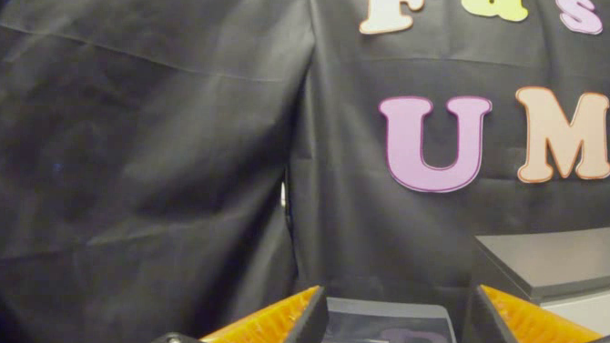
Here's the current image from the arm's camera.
- Is the white cabinet near column 608, row 283 or the spot at column 446, row 260 the nearer one?
- The white cabinet near column 608, row 283.
- How far away from the viewer does the spot at column 206, row 115 sit?
- 610 mm.
- Let me know the depth of the spot at column 239, row 147.
- 677 mm.
- Depth reading at the spot at column 363, row 165?
- 819 mm.
